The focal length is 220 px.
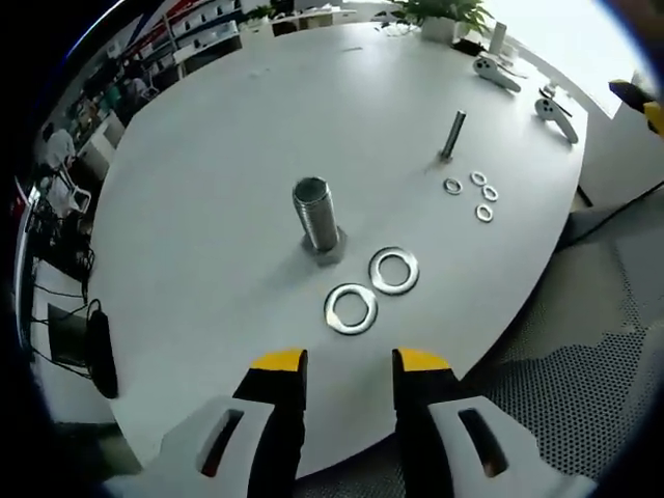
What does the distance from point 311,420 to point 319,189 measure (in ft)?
0.477

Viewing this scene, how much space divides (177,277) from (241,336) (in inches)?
3.52

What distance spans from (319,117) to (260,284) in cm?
20.7

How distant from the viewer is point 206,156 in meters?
0.219

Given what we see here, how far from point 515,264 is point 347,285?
0.149 metres

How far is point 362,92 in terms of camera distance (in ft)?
0.847

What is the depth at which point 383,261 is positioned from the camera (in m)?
0.158

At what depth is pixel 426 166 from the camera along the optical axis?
19.4 centimetres

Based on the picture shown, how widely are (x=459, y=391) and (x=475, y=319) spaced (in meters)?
0.093

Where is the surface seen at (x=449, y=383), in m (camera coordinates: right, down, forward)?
(0.040, 0.051, 0.068)

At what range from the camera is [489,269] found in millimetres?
152

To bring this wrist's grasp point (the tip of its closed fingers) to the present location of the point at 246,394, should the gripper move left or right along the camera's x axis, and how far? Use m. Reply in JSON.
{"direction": "left", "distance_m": 0.035}

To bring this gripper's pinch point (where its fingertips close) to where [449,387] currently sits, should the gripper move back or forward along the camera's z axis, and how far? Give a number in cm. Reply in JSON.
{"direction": "back", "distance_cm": 5.9}

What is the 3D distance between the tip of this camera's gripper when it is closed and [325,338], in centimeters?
2.0

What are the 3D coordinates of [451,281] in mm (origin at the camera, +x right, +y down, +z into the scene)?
(78, 21, 150)

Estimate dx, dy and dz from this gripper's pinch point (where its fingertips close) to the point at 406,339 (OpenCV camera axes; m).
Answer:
(0.042, 0.008, 0.012)

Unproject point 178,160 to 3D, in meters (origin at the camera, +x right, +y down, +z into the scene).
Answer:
(-0.241, -0.133, 0.224)

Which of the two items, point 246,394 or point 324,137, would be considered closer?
point 246,394

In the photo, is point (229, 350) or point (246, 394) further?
point (229, 350)

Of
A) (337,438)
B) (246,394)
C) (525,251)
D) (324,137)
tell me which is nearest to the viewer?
(246,394)

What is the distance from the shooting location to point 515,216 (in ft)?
0.561

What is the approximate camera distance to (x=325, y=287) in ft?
0.498

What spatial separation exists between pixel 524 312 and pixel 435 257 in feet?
0.326

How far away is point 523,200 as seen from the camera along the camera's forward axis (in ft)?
0.587

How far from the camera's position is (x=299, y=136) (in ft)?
0.713

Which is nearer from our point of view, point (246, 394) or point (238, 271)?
point (246, 394)

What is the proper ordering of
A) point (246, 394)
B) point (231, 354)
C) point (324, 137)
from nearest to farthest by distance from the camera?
point (246, 394)
point (231, 354)
point (324, 137)
